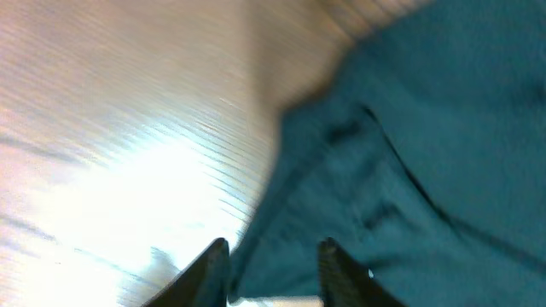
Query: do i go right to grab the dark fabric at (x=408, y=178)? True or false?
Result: true
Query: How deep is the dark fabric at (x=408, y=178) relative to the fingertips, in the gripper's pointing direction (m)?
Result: The dark fabric at (x=408, y=178) is 0.150 metres ahead.
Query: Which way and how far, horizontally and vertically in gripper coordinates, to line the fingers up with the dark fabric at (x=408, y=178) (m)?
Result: The gripper should go 0.124 metres right and 0.061 metres down.
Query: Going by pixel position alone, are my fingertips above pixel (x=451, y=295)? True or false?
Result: True.
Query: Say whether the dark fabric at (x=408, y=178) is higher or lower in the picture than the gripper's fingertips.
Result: The dark fabric at (x=408, y=178) is higher in the picture.
